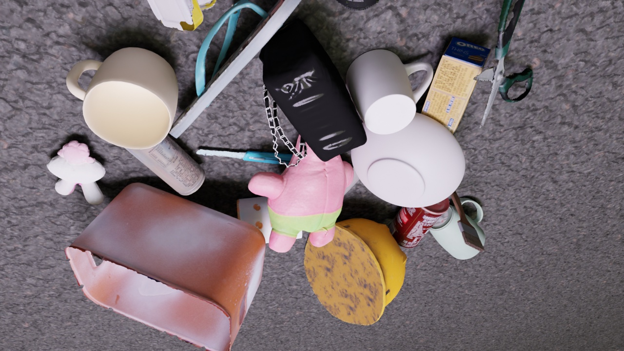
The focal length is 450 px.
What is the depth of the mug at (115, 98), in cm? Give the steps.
Opposite edges: (67, 88), (178, 88)
Actual size ≈ 13.1 cm
Size in the image = 178 - 67 = 111 px
Distance = focal length * actual size / size in the image = 450 * 13.1 / 111 = 53.1 cm
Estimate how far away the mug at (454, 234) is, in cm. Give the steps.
Opposite edges: (482, 208), (445, 250)
Actual size ≈ 11.2 cm
Size in the image = sqrt((482 - 445)^2 + (250 - 208)^2) = 56 px
Distance = focal length * actual size / size in the image = 450 * 11.2 / 56 = 90.0 cm
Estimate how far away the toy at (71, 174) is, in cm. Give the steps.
Opposite edges: (86, 144), (86, 201)
Actual size ≈ 8.4 cm
Size in the image = 201 - 144 = 57 px
Distance = focal length * actual size / size in the image = 450 * 8.4 / 57 = 66.3 cm
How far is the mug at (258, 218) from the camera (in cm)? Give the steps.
Opposite edges: (266, 197), (266, 243)
Actual size ≈ 8.0 cm
Size in the image = 243 - 197 = 46 px
Distance = focal length * actual size / size in the image = 450 * 8.0 / 46 = 78.3 cm
